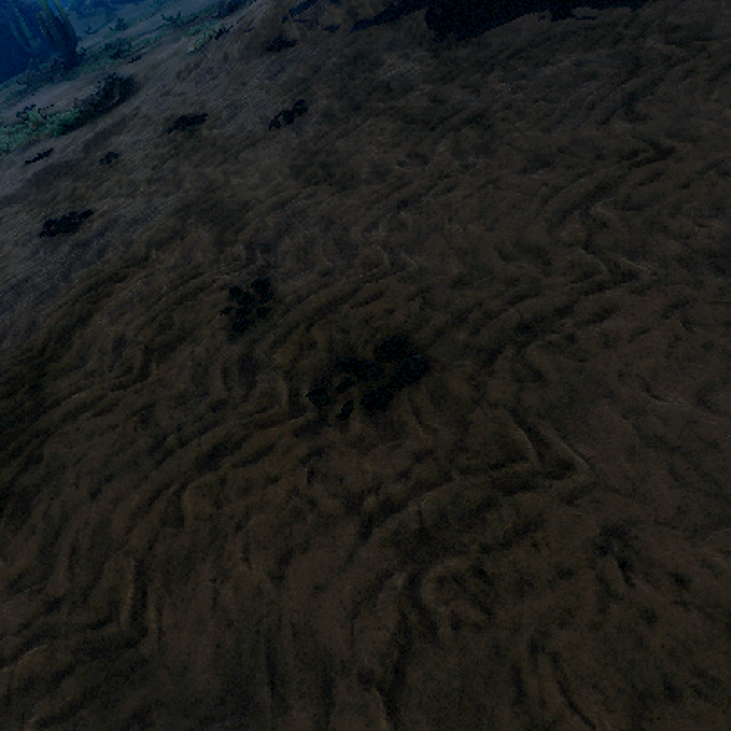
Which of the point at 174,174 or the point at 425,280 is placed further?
the point at 174,174

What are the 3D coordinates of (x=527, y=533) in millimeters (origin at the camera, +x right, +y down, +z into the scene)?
(633, 673, 2419)

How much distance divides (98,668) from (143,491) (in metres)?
0.97

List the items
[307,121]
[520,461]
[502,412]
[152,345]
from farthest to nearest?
[307,121] > [152,345] > [502,412] > [520,461]

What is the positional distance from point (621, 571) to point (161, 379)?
2.97 metres

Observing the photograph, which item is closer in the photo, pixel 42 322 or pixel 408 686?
pixel 408 686

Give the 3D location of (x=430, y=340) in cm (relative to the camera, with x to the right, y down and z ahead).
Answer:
(36, -15, 349)

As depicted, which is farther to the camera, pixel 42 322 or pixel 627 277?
pixel 42 322

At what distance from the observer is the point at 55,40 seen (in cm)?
2118

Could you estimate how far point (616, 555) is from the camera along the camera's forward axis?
2.27m

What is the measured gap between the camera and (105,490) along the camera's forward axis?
3227 millimetres

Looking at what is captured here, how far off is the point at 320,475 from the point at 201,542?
677 millimetres

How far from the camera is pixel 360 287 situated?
13.4 ft

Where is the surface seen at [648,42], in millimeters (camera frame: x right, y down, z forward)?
(2418, -2807, 5369)

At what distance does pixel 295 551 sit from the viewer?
262 centimetres

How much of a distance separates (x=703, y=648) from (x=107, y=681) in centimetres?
222

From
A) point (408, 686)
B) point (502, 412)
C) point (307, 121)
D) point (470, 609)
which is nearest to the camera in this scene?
point (408, 686)

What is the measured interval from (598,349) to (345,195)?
9.72ft

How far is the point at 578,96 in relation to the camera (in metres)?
5.23

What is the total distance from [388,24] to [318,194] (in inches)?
176

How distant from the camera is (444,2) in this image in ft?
25.5

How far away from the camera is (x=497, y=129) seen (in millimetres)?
5325

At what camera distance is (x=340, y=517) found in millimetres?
2695
